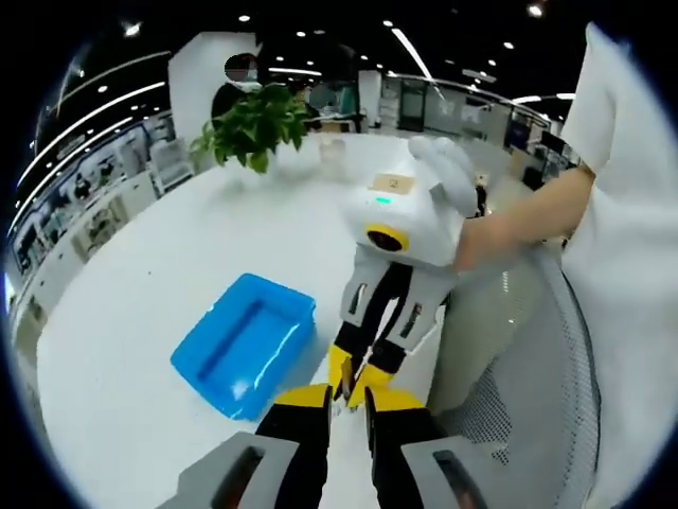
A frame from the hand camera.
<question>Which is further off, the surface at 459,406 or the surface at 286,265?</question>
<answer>The surface at 286,265.</answer>
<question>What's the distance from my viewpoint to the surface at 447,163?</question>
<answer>100 millimeters.</answer>
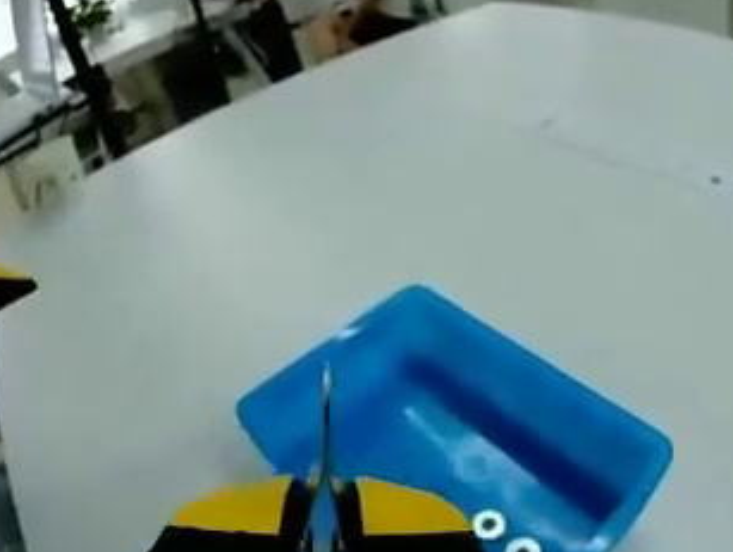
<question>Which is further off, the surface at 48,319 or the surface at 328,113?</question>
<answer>The surface at 328,113.</answer>
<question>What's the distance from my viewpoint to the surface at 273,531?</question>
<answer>78 millimeters.</answer>
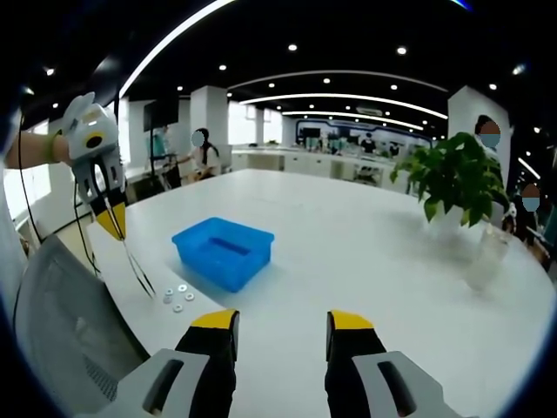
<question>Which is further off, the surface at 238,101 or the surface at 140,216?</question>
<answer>The surface at 238,101.</answer>
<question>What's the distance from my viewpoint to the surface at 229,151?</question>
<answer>2591 millimeters.</answer>
